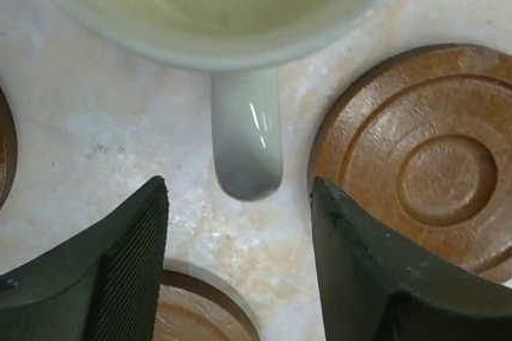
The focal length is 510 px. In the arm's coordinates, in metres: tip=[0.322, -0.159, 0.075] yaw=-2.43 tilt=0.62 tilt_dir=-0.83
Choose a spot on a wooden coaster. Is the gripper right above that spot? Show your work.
Wooden coaster: pixel (448, 142)
Where the gripper would land: (242, 136)
Error right in the image ≈ 0.082 m
Error up in the image ≈ 0.000 m
Image right, in the arm's axes = (cos(yaw), sin(yaw)) = (cos(-2.43), sin(-2.43)) = (-0.757, -0.653)
Image up, in the arm's axes = (-sin(yaw), cos(yaw)) = (0.653, -0.757)
Move = error right · image right + error up · image up = 0.082 · (-0.757, -0.653) + 0.000 · (0.653, -0.757) = (-0.062, -0.054) m
New position = tip + move = (0.322, -0.159) + (-0.062, -0.054) = (0.260, -0.213) m
Length of the move = √((-0.062)² + (-0.054)²) = 0.082 m
Lined up (within 0.02 m)? 0.082 ≥ 0.02, so no
